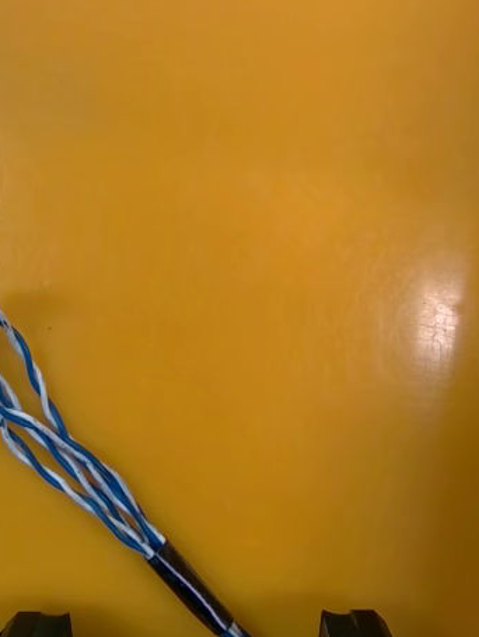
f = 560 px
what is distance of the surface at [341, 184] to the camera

11.3 cm

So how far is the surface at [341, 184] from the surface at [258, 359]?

3.8 cm

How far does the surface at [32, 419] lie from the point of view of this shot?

9.7 cm

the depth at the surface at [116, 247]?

10.5 cm

